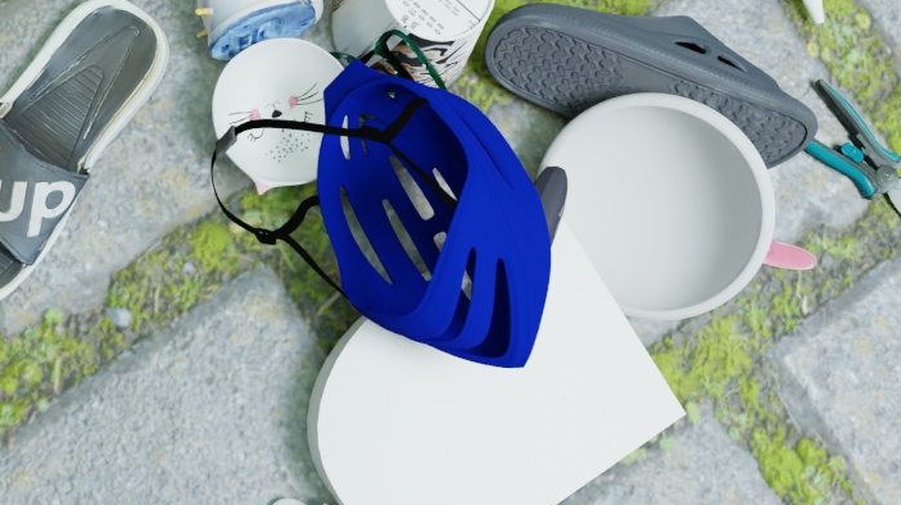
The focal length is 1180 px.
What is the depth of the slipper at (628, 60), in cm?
95.1
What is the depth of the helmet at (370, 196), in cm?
79.8
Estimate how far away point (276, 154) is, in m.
0.898
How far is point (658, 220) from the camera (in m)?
0.887
